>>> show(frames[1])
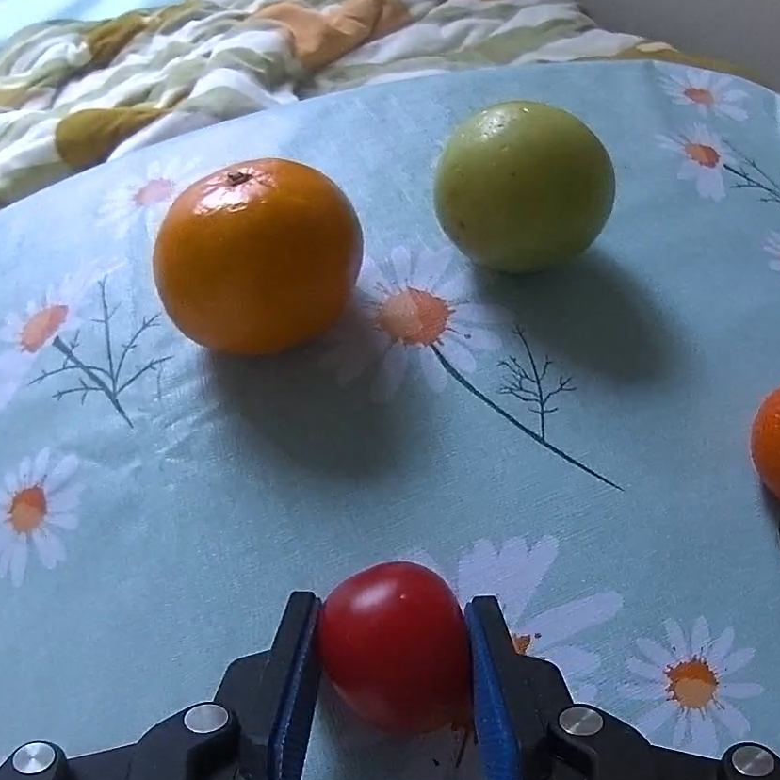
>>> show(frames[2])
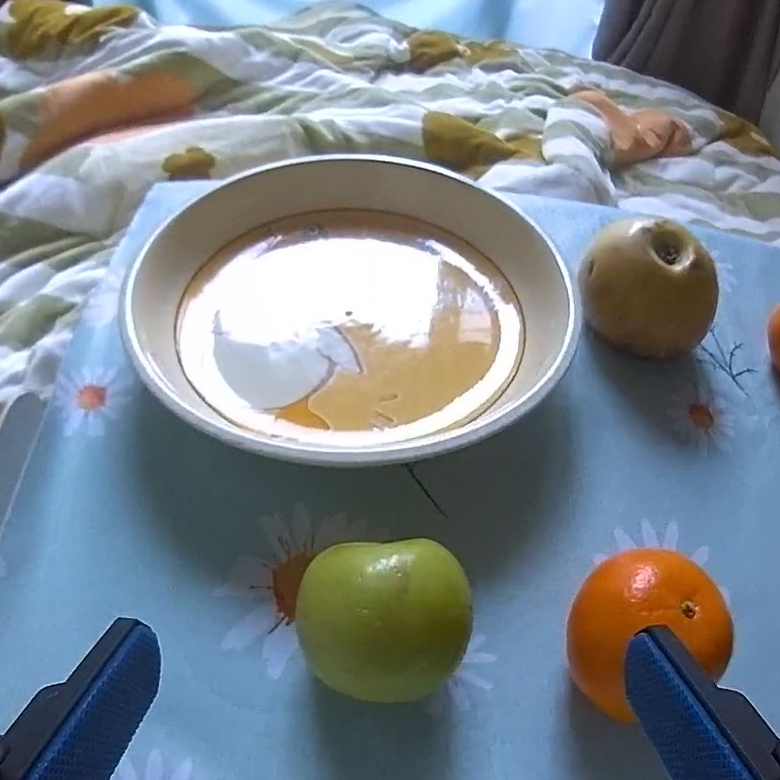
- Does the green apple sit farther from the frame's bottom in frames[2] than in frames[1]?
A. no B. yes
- A.
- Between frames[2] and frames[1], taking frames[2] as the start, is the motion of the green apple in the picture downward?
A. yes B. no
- B.
